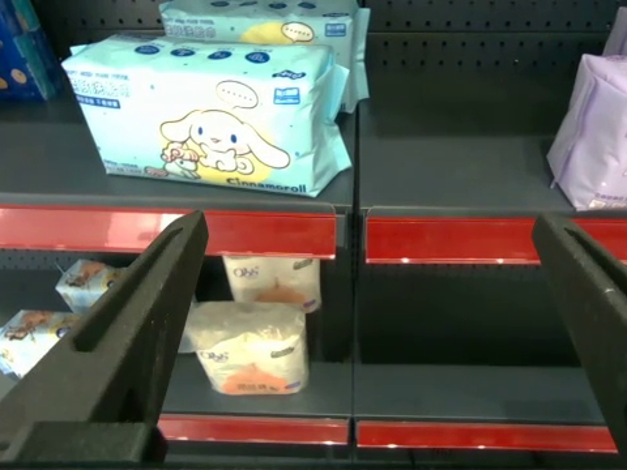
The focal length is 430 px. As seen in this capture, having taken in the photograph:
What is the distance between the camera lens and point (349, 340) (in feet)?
2.397

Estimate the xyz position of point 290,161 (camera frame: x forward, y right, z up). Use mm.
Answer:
(344, -18, 58)

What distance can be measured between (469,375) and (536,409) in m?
0.108

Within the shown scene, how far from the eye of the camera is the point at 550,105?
19.36 inches

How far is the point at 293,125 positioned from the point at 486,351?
22.45 inches

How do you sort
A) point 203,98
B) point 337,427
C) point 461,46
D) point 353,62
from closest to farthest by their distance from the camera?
point 203,98 < point 353,62 < point 461,46 < point 337,427

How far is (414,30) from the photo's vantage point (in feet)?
1.760

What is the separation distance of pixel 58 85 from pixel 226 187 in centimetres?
33.5

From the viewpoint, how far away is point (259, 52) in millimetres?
354

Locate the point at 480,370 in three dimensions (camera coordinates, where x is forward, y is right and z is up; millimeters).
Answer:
(689, 274, -223)

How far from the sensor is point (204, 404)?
66.5 cm

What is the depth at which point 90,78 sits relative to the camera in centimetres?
34.6

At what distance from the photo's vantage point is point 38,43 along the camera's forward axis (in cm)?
53.3

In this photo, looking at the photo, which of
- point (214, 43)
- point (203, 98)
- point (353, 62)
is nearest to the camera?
point (203, 98)

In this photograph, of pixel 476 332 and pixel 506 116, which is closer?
pixel 506 116

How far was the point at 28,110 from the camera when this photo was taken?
0.525m

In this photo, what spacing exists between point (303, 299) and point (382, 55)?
1.334ft

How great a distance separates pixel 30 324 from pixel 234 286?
0.312m

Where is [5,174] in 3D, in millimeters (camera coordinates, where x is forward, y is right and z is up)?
(416, -285, 56)

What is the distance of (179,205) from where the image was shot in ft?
1.216

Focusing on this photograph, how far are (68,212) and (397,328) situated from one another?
54.1cm

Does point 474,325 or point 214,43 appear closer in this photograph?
point 214,43

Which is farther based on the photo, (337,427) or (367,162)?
(337,427)
